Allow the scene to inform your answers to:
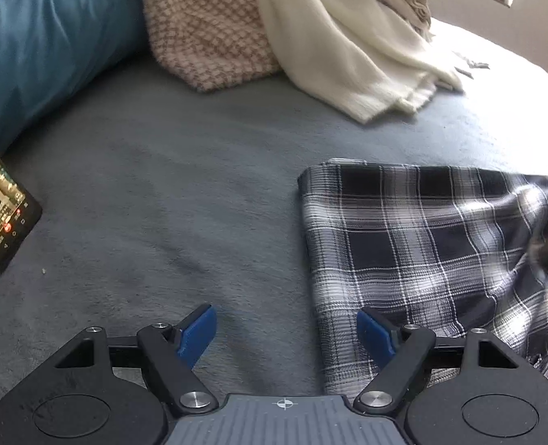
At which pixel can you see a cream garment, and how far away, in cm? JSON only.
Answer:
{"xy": [346, 53], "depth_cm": 28.8}

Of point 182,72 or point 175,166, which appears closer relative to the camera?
point 175,166

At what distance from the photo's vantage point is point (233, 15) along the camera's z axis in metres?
0.325

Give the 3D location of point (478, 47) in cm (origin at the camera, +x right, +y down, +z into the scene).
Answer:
(49.8, -44.4, 53.3)

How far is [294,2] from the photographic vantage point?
278 millimetres

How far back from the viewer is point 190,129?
10.57 inches

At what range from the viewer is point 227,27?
31.4 cm

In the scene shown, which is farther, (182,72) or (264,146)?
(182,72)

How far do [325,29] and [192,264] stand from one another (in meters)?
0.275

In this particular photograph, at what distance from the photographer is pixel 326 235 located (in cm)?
19.3

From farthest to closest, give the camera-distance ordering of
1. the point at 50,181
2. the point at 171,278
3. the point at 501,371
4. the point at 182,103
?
1. the point at 182,103
2. the point at 50,181
3. the point at 171,278
4. the point at 501,371

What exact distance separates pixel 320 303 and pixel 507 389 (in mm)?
124

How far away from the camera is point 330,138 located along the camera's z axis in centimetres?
26.7

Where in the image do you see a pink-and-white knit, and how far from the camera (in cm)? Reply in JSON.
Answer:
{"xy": [211, 29], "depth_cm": 31.2}

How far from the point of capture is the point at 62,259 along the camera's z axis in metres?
0.191

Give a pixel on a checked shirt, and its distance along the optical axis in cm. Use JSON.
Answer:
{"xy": [427, 257], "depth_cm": 18.7}

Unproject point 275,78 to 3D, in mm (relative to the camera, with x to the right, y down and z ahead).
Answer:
(1, -168, 326)

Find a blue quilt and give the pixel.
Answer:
(32, 49)

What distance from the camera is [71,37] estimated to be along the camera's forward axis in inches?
9.38

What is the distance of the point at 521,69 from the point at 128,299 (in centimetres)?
93.3

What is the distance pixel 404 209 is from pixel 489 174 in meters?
0.099

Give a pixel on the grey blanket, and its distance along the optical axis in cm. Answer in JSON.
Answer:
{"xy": [163, 183], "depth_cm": 23.0}
